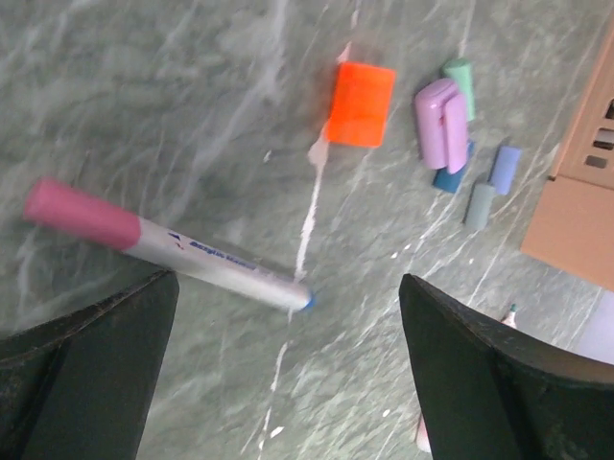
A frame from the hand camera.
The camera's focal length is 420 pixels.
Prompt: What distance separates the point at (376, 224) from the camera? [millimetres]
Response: 218mm

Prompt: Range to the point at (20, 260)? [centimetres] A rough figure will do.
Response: 12cm

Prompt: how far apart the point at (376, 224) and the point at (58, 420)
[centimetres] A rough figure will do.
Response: 17cm

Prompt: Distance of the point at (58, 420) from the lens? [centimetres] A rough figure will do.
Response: 8cm

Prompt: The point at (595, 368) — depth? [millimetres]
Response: 68mm

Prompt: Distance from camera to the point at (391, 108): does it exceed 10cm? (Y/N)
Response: Y

